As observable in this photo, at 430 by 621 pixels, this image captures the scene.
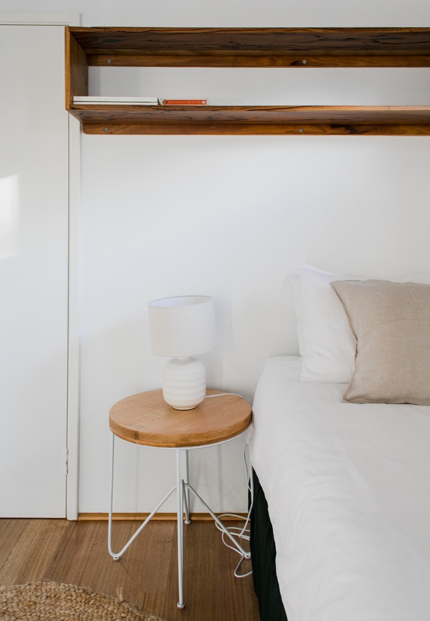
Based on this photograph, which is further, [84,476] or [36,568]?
[84,476]

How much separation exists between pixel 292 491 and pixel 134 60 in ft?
6.08

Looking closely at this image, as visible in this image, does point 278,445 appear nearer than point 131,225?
Yes

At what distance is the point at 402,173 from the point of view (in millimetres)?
2141

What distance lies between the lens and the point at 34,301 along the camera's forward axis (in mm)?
2189

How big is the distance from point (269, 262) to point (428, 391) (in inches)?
36.0

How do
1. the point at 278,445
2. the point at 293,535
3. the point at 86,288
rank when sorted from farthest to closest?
the point at 86,288, the point at 278,445, the point at 293,535

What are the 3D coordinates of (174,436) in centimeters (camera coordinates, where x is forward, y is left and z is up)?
(166, 14, -43)

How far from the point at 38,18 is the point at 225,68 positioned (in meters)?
0.82

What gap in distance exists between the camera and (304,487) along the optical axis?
3.54ft

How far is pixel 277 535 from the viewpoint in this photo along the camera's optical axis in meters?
1.27

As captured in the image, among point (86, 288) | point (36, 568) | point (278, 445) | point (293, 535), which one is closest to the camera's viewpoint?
point (293, 535)

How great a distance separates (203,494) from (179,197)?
135 centimetres

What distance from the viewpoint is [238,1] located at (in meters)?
2.09

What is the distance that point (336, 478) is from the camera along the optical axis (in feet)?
3.41

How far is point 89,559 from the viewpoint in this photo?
6.33 ft

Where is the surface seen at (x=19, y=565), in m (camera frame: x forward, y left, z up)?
(1.88, 0.75, -0.98)

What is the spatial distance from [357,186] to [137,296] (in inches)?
42.8

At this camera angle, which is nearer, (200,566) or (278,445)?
(278,445)

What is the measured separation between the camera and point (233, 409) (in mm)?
1925

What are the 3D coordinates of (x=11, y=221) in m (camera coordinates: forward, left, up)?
(2.17, 0.90, 0.39)

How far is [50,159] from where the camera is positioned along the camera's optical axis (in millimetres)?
2143

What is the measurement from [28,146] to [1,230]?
39 cm
